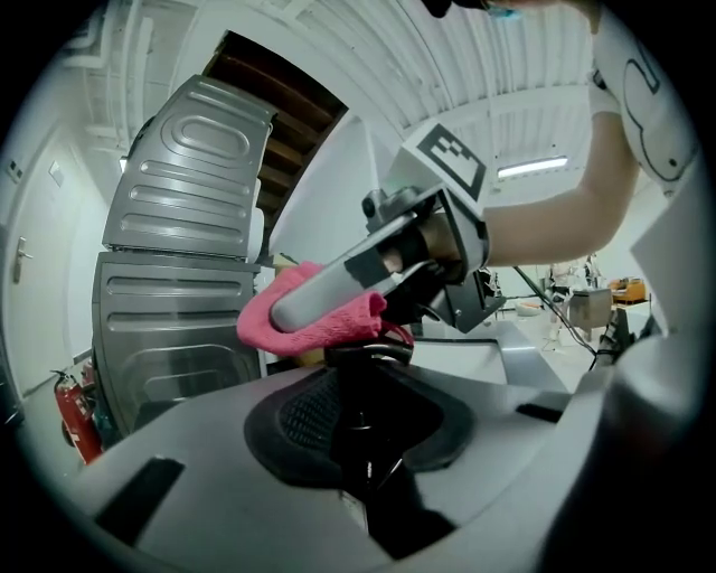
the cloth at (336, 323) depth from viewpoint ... 0.104 m
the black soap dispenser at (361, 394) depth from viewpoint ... 0.082 m
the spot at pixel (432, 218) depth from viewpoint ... 0.116 m
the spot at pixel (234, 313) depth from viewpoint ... 0.470 m
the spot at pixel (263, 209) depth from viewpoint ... 1.751 m
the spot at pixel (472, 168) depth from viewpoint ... 0.110 m
